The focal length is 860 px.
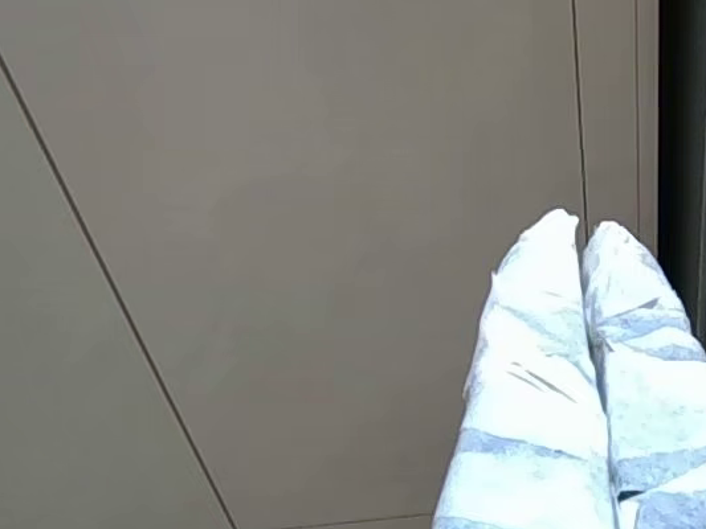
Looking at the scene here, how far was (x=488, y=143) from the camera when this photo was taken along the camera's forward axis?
0.750 meters

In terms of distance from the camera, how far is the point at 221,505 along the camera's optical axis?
108.0 cm

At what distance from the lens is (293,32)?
2.299 ft

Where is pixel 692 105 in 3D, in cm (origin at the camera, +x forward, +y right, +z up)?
(67.4, 27.5, 13.0)

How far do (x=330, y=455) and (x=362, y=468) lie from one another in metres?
0.044

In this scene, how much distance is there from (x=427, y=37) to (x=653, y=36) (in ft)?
0.603

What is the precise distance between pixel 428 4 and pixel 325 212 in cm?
21.5

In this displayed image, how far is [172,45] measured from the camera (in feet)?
2.352

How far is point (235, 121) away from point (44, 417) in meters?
0.439

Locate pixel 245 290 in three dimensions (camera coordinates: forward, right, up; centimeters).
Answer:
(86.7, -9.9, -2.6)

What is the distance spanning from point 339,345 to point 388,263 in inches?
4.71

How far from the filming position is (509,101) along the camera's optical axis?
724 mm

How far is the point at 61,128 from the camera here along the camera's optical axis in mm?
770

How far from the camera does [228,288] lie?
86.6 centimetres

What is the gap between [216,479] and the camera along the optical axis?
1.048 m

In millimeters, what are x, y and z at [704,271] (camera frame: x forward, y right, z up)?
(726, 309, -6)

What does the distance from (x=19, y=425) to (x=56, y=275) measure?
0.229 metres

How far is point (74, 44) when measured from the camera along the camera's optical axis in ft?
2.369
